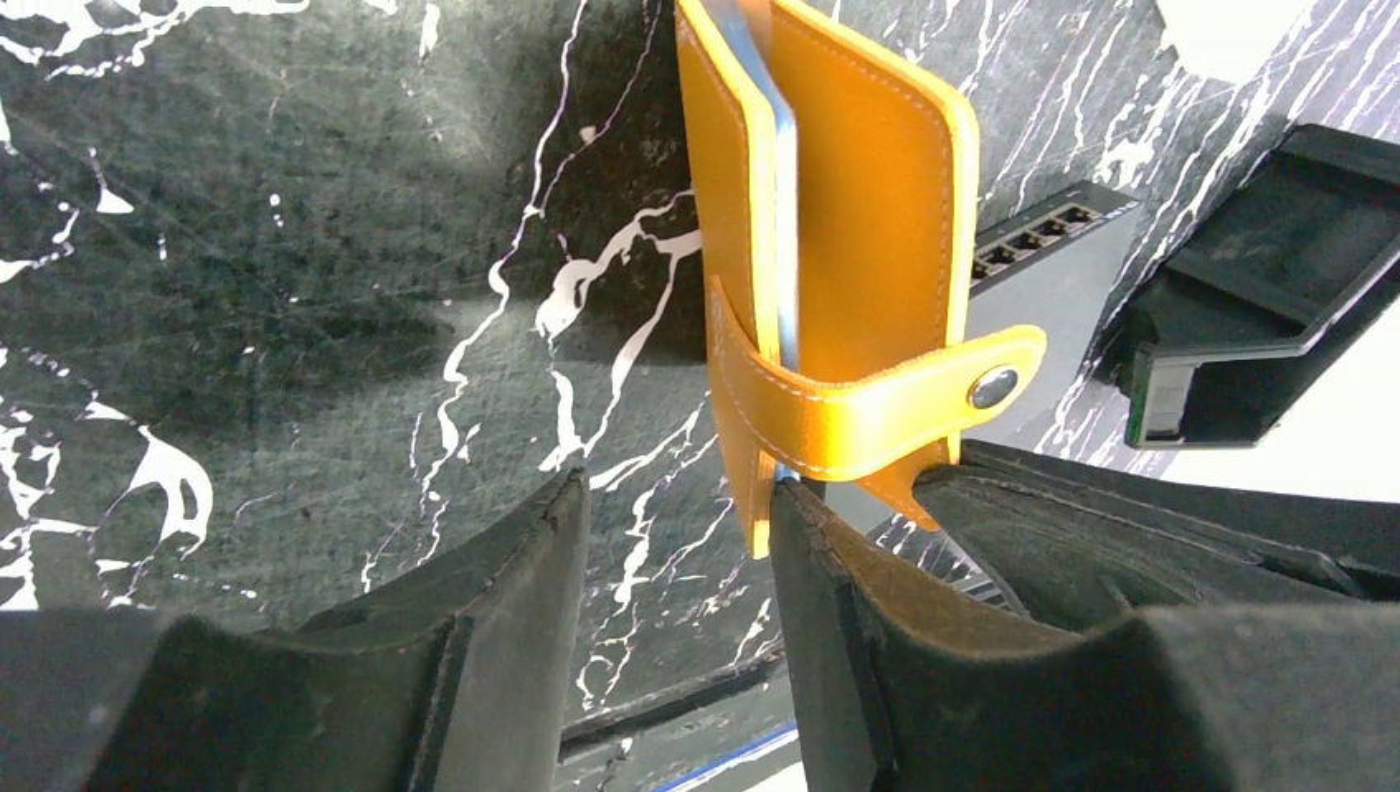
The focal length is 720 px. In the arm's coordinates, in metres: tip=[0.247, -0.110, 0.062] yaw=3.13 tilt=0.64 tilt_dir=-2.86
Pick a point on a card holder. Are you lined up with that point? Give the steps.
Card holder: at (857, 419)
Where the gripper would land if lowered straight down: (564, 369)
Offset right in the image ≈ 0.014 m
Offset up in the image ≈ 0.034 m, after correcting for the viewing angle (in raw pixels, the point is below the landing spot)
Image right, in the arm's axes = (cos(yaw), sin(yaw)) = (cos(3.13), sin(3.13)) = (-1.000, 0.012)
Image up, in the arm's axes = (-sin(yaw), cos(yaw)) = (-0.012, -1.000)
Move = offset right × image right + offset up × image up = 0.014 × (-1.000, 0.012) + 0.034 × (-0.012, -1.000) = (-0.014, -0.034) m
Goal = tip + move = (0.247, -0.110) + (-0.014, -0.034) = (0.233, -0.144) m
Distance to move = √((-0.014)² + (-0.034)²) = 0.037 m
Lined up (within 0.02 m)? 0.037 ≥ 0.02, so no
